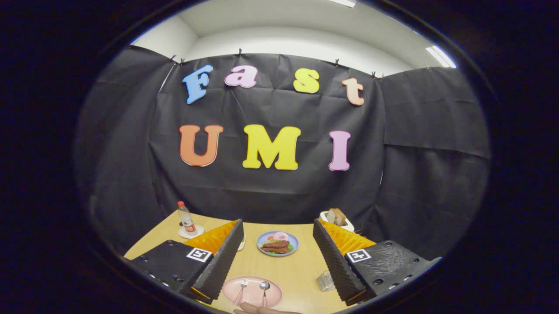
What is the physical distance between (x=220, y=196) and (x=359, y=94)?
1380 mm

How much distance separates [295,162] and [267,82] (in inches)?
26.22

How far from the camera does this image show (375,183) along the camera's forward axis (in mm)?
933

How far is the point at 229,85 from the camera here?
0.78 metres

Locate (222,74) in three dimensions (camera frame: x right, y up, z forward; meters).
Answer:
(-0.445, 0.709, 0.763)

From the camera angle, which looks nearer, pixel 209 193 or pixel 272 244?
pixel 272 244

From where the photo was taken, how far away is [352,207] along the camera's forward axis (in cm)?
95.8

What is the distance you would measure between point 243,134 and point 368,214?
1.21 m

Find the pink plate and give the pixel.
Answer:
(231,288)

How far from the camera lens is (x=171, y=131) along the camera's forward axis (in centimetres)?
73.0

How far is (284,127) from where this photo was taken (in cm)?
87.4

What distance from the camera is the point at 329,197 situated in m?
0.94

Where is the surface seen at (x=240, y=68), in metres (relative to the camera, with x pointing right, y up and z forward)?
(-0.316, 0.773, 0.781)

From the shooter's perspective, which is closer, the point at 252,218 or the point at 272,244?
the point at 272,244

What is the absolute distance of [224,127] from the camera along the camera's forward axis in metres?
0.81

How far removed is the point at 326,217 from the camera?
2.048 ft

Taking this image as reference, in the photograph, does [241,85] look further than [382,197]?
No

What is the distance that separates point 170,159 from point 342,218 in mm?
1126
